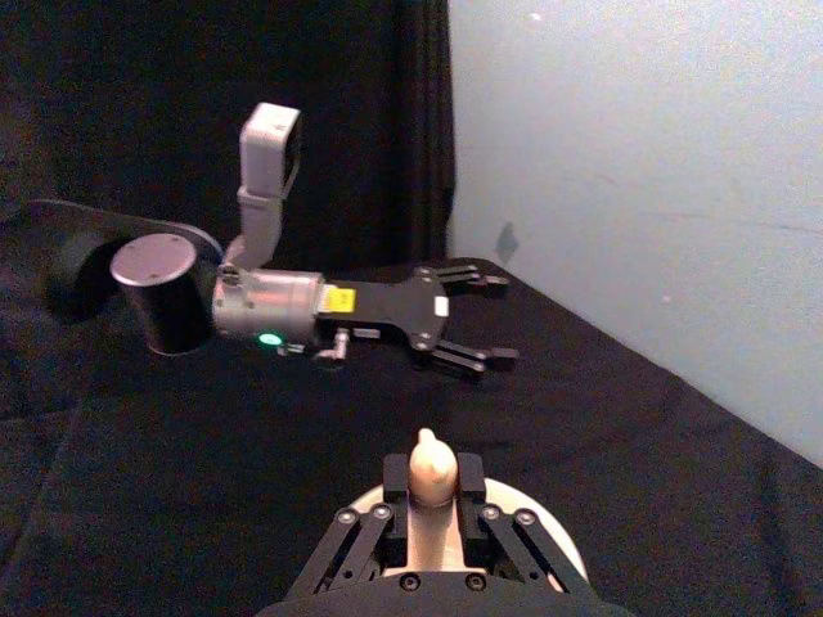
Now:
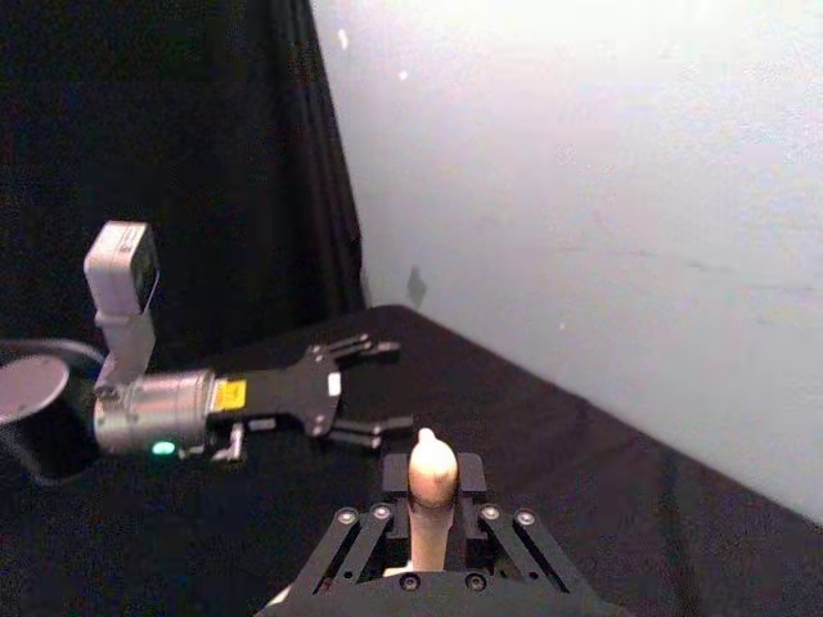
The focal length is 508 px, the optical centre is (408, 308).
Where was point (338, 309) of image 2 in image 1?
[421, 254]
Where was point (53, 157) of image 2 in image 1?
[178, 64]
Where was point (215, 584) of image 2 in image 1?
[297, 476]
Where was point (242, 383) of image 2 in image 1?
[351, 291]
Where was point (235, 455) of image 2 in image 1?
[340, 355]
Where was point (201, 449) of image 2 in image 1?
[301, 348]
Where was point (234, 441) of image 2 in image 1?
[339, 343]
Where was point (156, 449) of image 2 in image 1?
[263, 339]
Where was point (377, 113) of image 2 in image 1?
[498, 57]
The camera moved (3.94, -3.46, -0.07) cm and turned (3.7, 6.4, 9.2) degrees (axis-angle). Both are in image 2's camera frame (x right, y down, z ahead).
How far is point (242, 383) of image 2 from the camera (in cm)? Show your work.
Match in image 1: (351, 291)
Lens distortion: small
Corrected for the turn = (351, 291) rotated by (-3.7, -6.4, -9.2) degrees = (293, 338)
Disparity in x = 293 - 242 = 51 px
Pixels from centre = 293 - 408 = -115 px
Depth = (focal length * move right - pixels from centre * move ahead) / disparity = (508 * 3.94 - (-115) * (-0.07)) / 51 = (2001.52 - 8.05) / 51 = 1993.47 / 51 = 39.1 cm
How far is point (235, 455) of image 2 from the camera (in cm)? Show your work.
Match in image 1: (340, 355)
Lens distortion: small
Corrected for the turn = (340, 355) rotated by (-3.7, -6.4, -9.2) degrees = (292, 405)
Disparity in x = 292 - 235 = 57 px
Pixels from centre = 292 - 408 = -116 px
Depth = (focal length * move right - pixels from centre * move ahead) / disparity = (508 * 3.94 - (-116) * (-0.07)) / 57 = (2001.52 - 8.12) / 57 = 1993.4 / 57 = 35.0 cm
